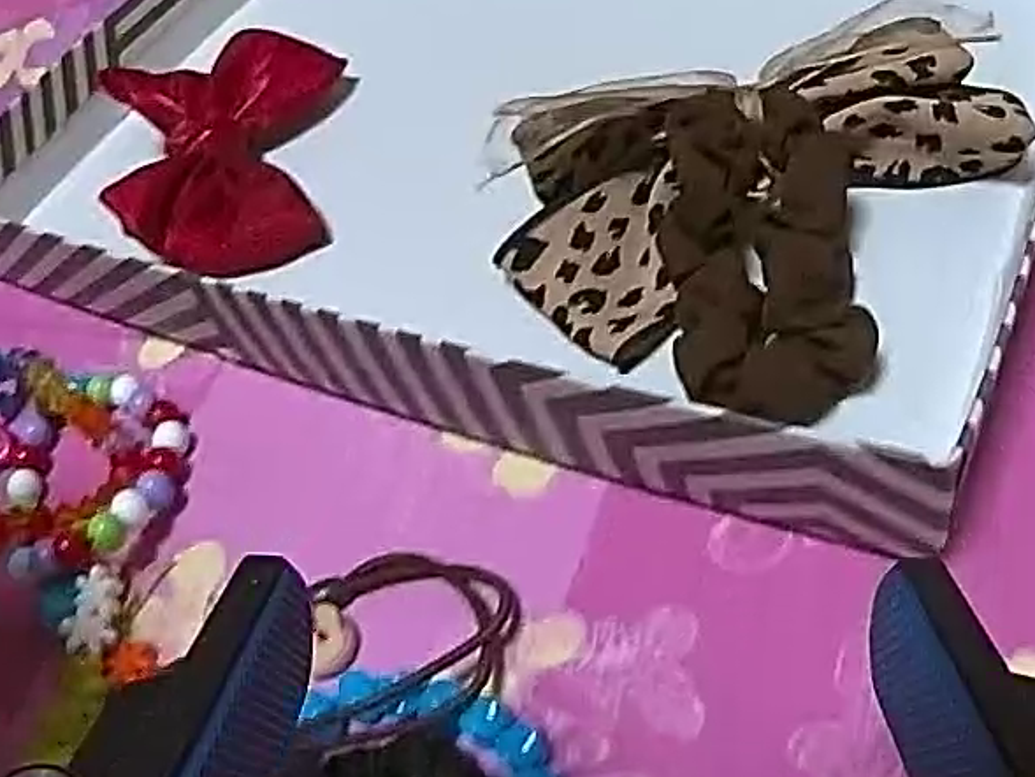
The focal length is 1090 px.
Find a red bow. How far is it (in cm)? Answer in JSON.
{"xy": [208, 201], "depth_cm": 30.9}
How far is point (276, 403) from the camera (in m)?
0.270
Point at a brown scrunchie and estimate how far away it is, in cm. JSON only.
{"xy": [784, 352], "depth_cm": 22.3}
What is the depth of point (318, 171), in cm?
33.3
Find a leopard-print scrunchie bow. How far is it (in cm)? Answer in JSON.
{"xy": [696, 201], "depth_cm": 23.9}
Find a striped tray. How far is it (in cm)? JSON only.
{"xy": [872, 494], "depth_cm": 18.7}
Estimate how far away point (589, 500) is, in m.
0.230
